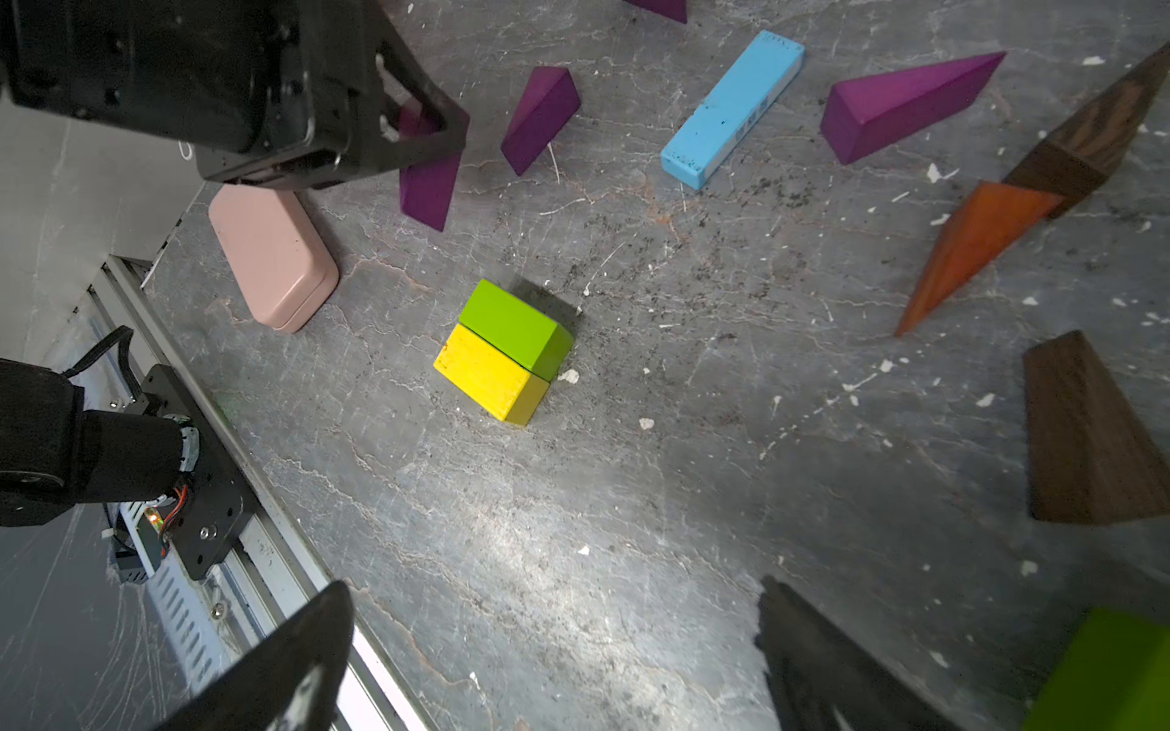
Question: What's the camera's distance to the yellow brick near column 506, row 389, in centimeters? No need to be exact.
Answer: About 22 cm from the camera.

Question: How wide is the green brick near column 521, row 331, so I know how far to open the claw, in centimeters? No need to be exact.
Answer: The green brick near column 521, row 331: about 3 cm.

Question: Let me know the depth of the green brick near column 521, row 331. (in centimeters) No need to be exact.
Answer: Maybe 23 cm.

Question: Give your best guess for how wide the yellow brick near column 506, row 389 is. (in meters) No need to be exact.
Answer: It's about 0.03 m across.

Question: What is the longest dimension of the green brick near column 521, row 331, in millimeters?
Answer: 65 mm.

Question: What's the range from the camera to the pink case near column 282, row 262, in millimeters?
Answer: Estimated at 318 mm.

